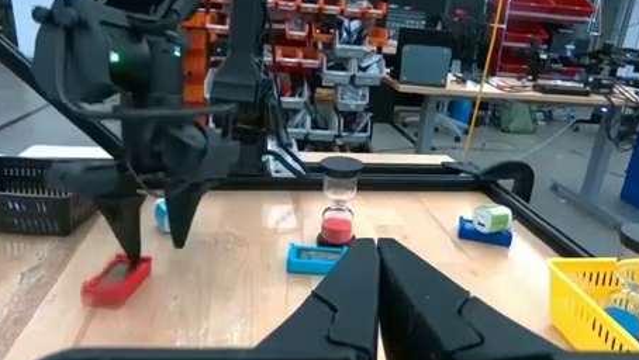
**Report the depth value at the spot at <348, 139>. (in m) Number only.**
2.2

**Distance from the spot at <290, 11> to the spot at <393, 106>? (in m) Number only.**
1.6

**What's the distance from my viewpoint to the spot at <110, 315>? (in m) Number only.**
0.4

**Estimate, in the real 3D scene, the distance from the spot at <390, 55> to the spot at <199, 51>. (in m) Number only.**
1.0

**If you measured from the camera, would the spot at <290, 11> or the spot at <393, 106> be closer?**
spot at <290, 11>

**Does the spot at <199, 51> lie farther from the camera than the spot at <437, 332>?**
yes

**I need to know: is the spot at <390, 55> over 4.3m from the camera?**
no

